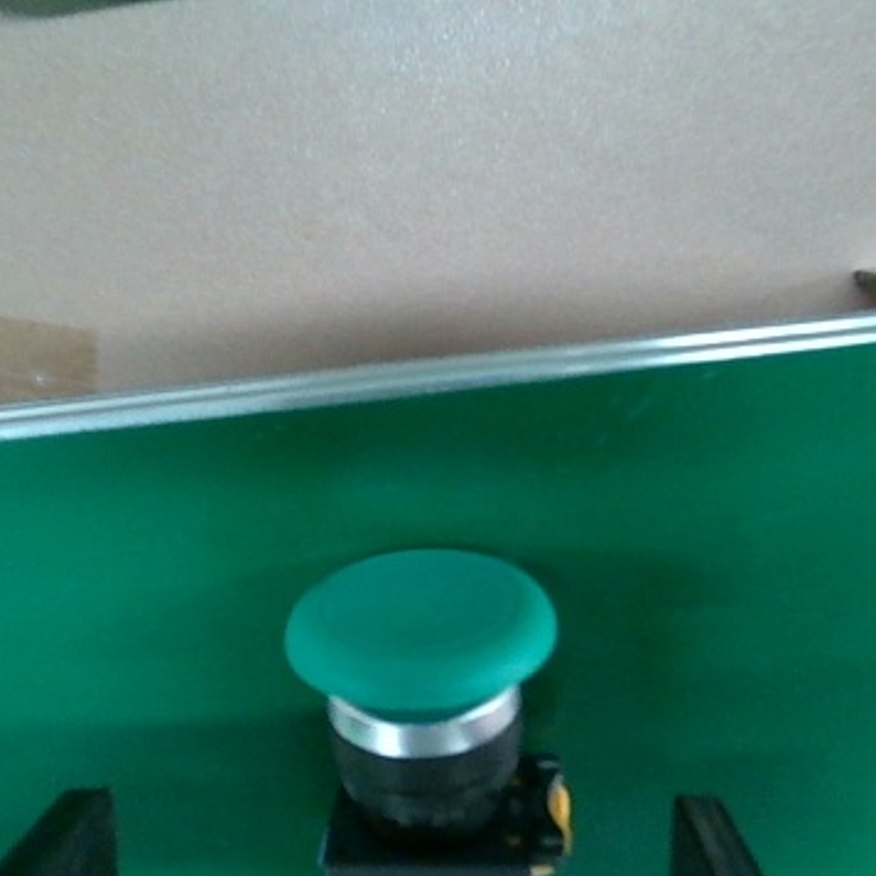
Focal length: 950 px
- What's the z-distance of the green-capped button @ <418, 631> from the camera? Answer in mm.
- 143 millimeters
- By how much, and which way, is the green-capped button @ <418, 631> off to the side of the gripper? Answer in mm.
- Right: 4 millimeters
- Up-down offset from the TCP line to the green-capped button @ <418, 631>, per the wrist camera? Answer in mm.
- Up: 38 millimeters
